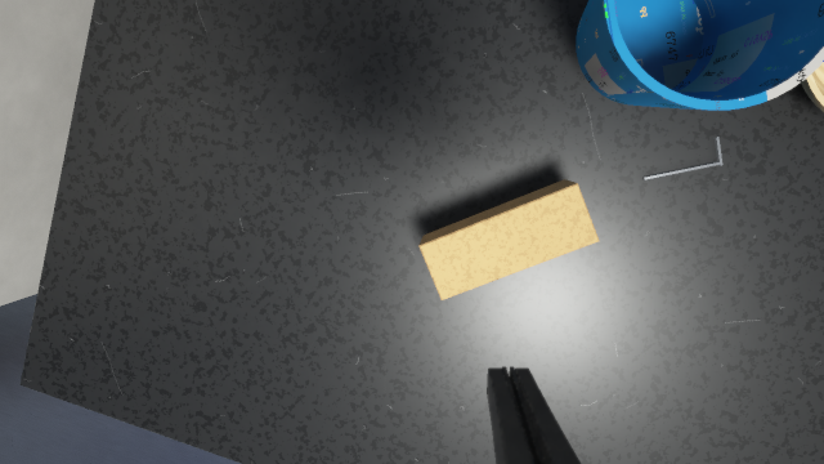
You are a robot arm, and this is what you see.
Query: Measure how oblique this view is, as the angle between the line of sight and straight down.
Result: 10°
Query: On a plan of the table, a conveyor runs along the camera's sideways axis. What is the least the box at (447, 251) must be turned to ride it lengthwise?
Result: 23°
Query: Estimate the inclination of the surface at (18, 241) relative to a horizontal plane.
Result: 90°
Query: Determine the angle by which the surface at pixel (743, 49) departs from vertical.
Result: 6°
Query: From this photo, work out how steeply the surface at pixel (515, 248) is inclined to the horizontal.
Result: 0°
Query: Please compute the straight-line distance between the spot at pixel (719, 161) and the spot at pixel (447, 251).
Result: 17.6 cm
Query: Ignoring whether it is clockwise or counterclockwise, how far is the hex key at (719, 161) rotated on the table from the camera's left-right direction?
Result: 12°
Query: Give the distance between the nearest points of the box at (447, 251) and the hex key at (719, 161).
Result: 4.4 cm
